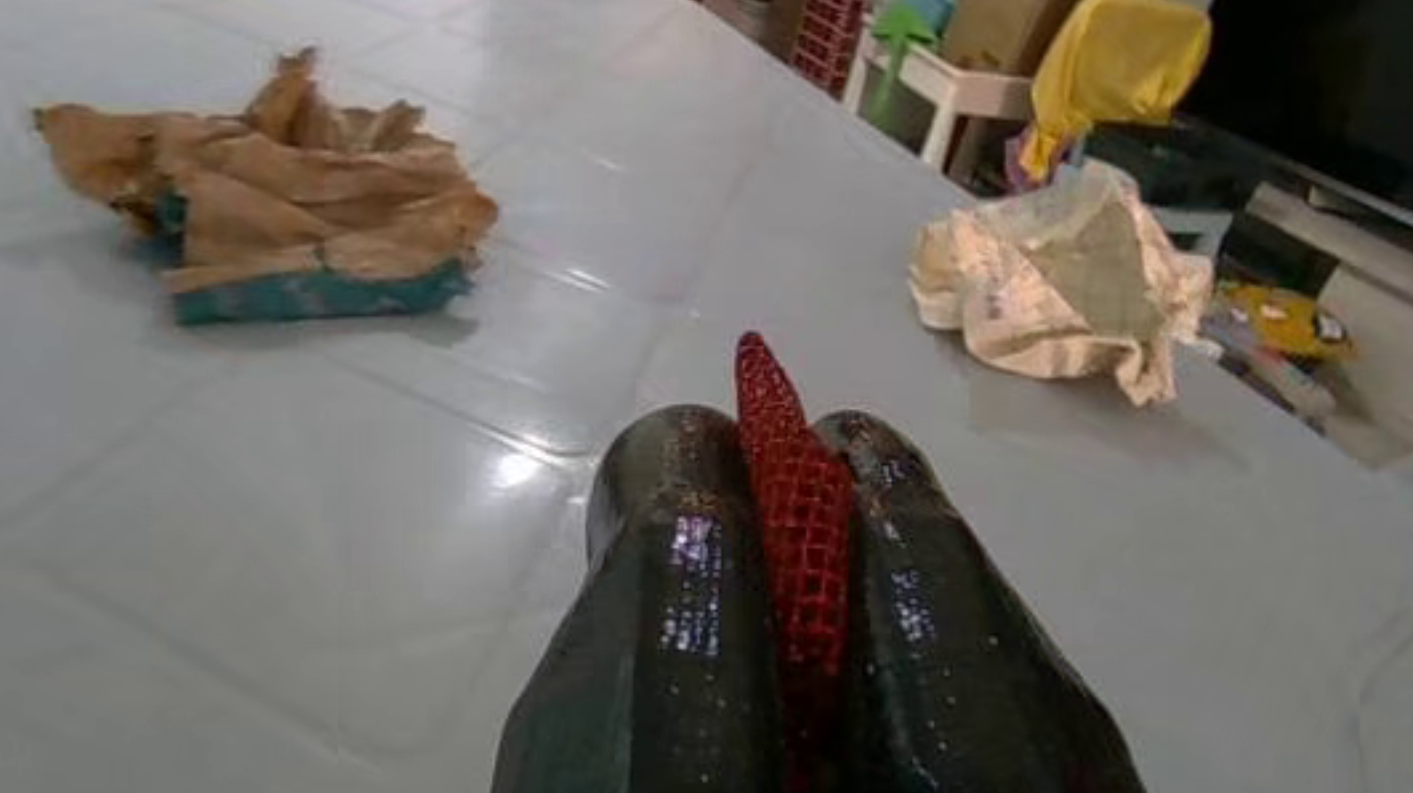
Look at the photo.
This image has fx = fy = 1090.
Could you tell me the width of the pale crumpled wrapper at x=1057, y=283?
11.7 centimeters
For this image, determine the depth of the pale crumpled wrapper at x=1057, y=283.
Approximately 44.1 centimeters.
